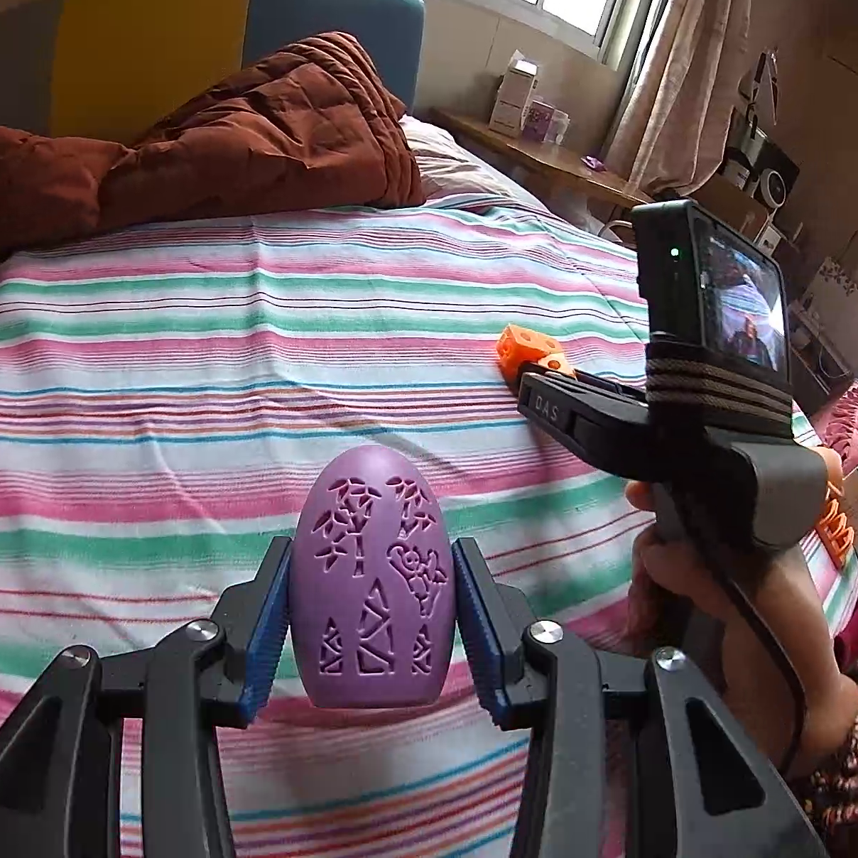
Which way would a fan aimed from the orange cubes located at 525,347 at the purple egg-shaped shell located at 372,589 push the air, left or right as seen by the camera?
1. right
2. left
2
Suppose a toss meant for the orange cubes located at 525,347 hit the purple egg-shaped shell located at 372,589 instead. Did it go wide to the right or left of the target, as seen by the camera?
1. left
2. right
1
Reading the image line by line, starting at the top like a page of text, which of the orange cubes located at 525,347 or the purple egg-shaped shell located at 372,589 comes later?
1. the purple egg-shaped shell
2. the orange cubes
1
